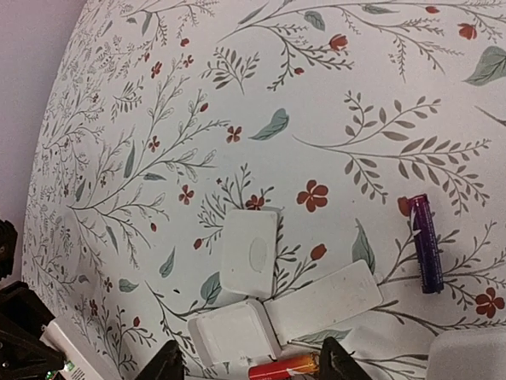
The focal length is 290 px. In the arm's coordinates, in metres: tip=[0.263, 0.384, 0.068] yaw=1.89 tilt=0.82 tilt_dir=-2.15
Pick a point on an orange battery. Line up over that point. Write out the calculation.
Orange battery: at (302, 365)
Going straight down, the gripper lands at: (311, 319)
Error right in the picture ≈ -0.002 m
Error up in the picture ≈ -0.024 m
Picture right, in the arm's axes = (cos(yaw), sin(yaw)) = (cos(1.89), sin(1.89)) = (-0.314, 0.949)
Picture up, in the arm's axes = (-sin(yaw), cos(yaw)) = (-0.949, -0.314)
Move = error right × picture right + error up × picture up = -0.002 × (-0.314, 0.949) + (-0.024) × (-0.949, -0.314) = (0.023, 0.006) m
New position = tip + move = (0.263, 0.384) + (0.023, 0.006) = (0.286, 0.390) m
Length of the move = √(0.023² + 0.006²) = 0.024 m
Lined up before moving (within 0.02 m)? 0.024 ≥ 0.02, so no
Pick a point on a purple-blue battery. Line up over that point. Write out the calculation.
Purple-blue battery: at (420, 211)
Going straight down, the gripper lands at: (311, 319)
Error right in the picture ≈ 0.057 m
Error up in the picture ≈ 0.049 m
Picture right, in the arm's axes = (cos(yaw), sin(yaw)) = (cos(1.89), sin(1.89)) = (-0.314, 0.949)
Picture up, in the arm's axes = (-sin(yaw), cos(yaw)) = (-0.949, -0.314)
Move = error right × picture right + error up × picture up = 0.057 × (-0.314, 0.949) + 0.049 × (-0.949, -0.314) = (-0.064, 0.039) m
New position = tip + move = (0.263, 0.384) + (-0.064, 0.039) = (0.199, 0.423) m
Length of the move = √((-0.064)² + 0.039²) = 0.075 m
Lined up before moving (within 0.02 m)? 0.075 ≥ 0.02, so no
